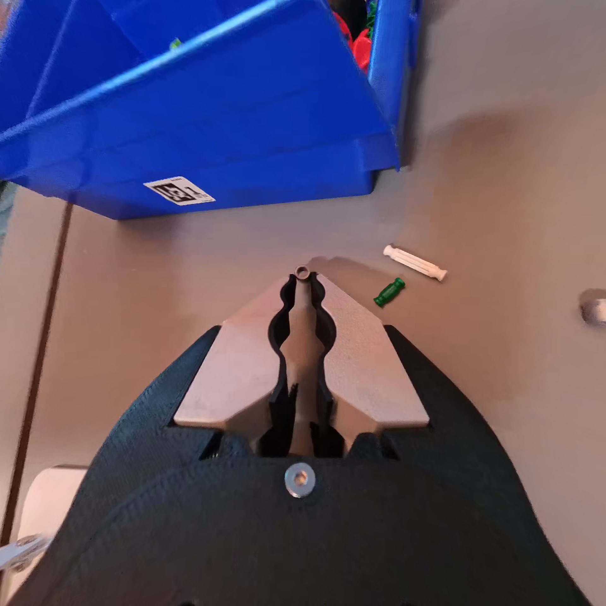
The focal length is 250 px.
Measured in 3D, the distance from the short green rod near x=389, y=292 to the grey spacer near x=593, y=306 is 3 in.
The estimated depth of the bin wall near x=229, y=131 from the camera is 4 in.
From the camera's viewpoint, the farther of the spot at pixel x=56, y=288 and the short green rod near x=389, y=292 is the spot at pixel x=56, y=288.
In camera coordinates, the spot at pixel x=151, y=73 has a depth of 3 in.
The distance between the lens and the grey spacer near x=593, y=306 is 4 in.
